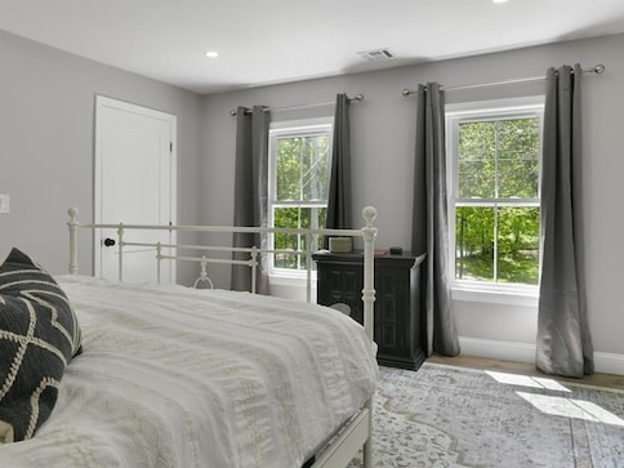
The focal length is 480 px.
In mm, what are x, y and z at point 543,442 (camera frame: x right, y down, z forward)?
(1138, 1029, 2415)

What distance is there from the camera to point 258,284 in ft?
14.9

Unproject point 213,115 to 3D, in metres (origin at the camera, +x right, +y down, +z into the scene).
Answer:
(-1.02, -1.23, 4.89)

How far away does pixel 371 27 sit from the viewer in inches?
125

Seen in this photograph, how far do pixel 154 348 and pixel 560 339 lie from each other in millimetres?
3051

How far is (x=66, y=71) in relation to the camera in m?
3.55

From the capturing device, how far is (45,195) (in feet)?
11.3

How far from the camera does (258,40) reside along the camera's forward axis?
340 centimetres

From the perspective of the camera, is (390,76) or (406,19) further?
(390,76)

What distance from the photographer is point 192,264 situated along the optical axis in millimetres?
4809

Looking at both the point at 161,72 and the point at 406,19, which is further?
the point at 161,72

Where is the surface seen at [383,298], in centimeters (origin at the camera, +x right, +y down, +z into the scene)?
(54, 49, 364)

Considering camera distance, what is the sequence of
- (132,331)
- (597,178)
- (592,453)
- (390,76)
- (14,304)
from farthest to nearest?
(390,76), (597,178), (592,453), (132,331), (14,304)

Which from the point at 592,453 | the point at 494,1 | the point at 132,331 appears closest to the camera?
the point at 132,331

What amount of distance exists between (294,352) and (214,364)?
0.29 metres

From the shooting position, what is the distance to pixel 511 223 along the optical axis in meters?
3.80

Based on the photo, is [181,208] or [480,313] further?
[181,208]

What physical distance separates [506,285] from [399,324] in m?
0.94

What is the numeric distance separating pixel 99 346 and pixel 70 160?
2745mm

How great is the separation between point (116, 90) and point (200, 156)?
3.83 ft

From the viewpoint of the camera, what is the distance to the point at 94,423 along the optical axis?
0.88 meters

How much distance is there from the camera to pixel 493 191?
383 centimetres

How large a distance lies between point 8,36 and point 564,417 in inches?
166
